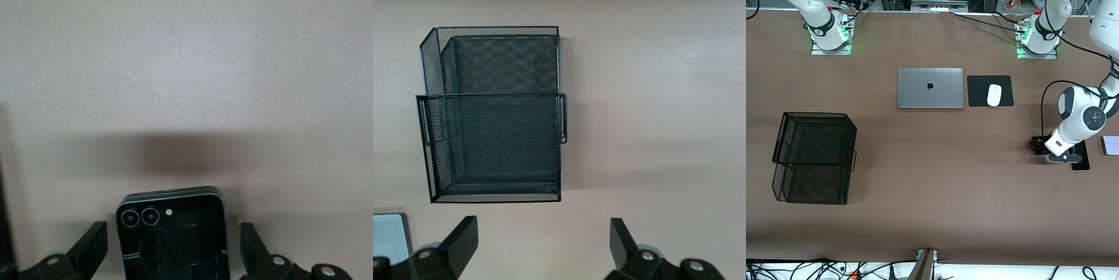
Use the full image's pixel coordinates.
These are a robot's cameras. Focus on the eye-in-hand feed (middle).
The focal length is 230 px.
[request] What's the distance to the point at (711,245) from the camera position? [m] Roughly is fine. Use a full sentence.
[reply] The range from the camera to the point at (711,245) is 0.61 metres.
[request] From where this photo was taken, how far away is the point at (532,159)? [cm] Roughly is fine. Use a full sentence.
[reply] In this image, the depth of the point at (532,159) is roughly 55 centimetres.
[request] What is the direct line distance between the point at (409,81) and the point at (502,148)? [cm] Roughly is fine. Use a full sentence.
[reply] A straight line from the point at (409,81) to the point at (502,148) would be 27 centimetres long.
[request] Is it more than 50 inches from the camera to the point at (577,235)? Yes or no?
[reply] no
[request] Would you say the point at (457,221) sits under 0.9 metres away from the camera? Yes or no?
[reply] yes
